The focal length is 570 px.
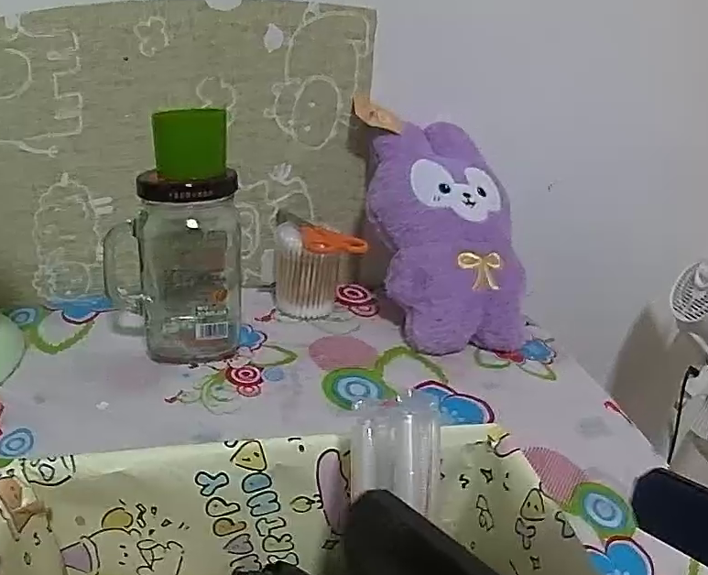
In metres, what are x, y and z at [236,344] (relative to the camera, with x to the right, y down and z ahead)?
(-0.091, 0.044, 0.432)

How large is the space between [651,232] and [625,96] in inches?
7.74

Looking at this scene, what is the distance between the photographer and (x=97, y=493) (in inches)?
6.72

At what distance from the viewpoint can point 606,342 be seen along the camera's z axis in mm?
776

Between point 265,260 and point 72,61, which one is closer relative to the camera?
point 72,61

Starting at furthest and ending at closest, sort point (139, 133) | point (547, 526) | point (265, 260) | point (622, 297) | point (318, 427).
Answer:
1. point (622, 297)
2. point (265, 260)
3. point (139, 133)
4. point (318, 427)
5. point (547, 526)

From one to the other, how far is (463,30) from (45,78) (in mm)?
396

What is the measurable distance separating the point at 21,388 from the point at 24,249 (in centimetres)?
17.0

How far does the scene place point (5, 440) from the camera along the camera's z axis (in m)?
0.306

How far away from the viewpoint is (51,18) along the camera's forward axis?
0.403m

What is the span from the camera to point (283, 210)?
54.7 cm

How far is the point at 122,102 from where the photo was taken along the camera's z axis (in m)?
0.456

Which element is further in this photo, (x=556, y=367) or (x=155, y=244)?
(x=556, y=367)

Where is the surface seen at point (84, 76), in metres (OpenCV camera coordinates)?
(-0.218, -0.199, 0.434)

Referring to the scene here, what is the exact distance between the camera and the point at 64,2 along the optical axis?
0.402 meters

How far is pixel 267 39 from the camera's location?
1.573ft

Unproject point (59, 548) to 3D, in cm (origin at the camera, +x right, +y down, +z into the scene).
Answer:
(-10.8, 9.5, 17.2)

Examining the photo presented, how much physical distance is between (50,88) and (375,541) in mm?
482

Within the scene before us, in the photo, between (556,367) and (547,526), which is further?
(556,367)

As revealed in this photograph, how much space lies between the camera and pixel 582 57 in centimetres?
58.5

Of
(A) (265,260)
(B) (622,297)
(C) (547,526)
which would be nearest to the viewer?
(C) (547,526)

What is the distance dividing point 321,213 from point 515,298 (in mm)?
203

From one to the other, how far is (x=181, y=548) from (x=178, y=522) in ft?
0.046
